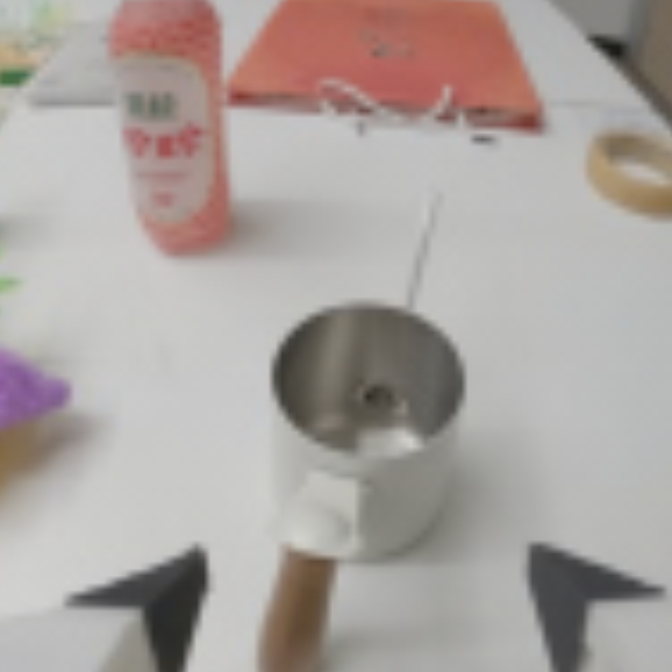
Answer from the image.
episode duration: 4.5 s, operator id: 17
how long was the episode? The episode lasted 4.5 s.
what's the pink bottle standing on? The pink bottle is standing on the white table.
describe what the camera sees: A white metal pot with a brown handle sits between two gripper jaws on a white table, with a pink bottle, an orange-red bag-like item and a tan ring behind it.
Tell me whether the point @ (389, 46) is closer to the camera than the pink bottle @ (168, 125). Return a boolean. False
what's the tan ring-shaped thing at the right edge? Looks like a roll of tape
